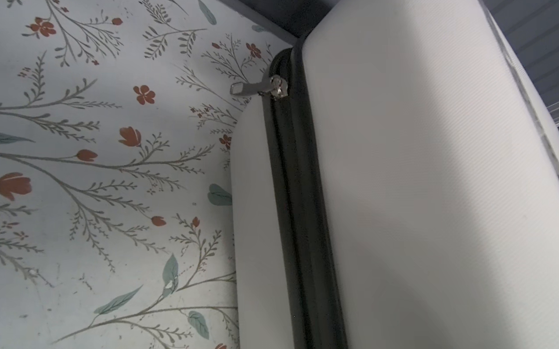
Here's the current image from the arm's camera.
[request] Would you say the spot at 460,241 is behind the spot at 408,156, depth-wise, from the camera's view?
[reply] no
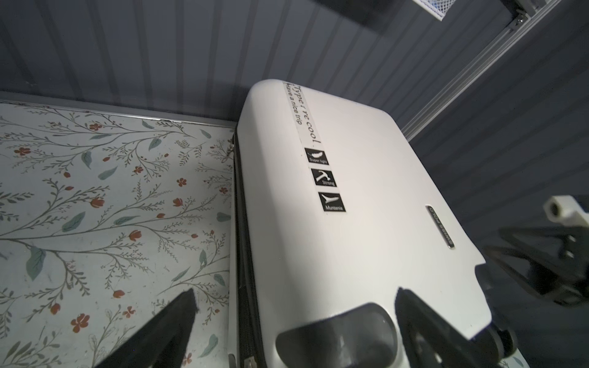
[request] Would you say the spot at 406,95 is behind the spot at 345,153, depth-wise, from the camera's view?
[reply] yes
